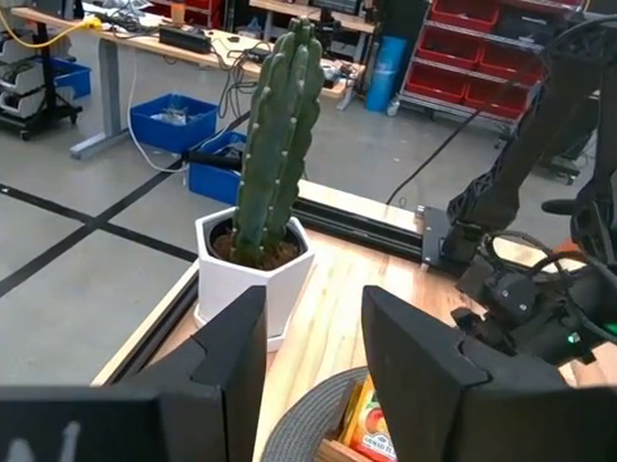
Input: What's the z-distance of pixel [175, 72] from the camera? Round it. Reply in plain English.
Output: In camera coordinates, pixel [175, 72] has a depth of 13 feet.
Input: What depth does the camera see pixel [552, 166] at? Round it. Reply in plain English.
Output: The distance from the camera to pixel [552, 166] is 12 feet.
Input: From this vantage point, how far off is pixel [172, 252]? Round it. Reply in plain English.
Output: The range from the camera to pixel [172, 252] is 6 feet.
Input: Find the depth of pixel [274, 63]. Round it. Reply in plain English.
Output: The estimated depth of pixel [274, 63] from the camera is 1 foot.
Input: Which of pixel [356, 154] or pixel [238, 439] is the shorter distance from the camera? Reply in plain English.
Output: Of pixel [356, 154] and pixel [238, 439], the camera is closer to pixel [238, 439].
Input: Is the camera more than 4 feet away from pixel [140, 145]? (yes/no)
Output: Yes.
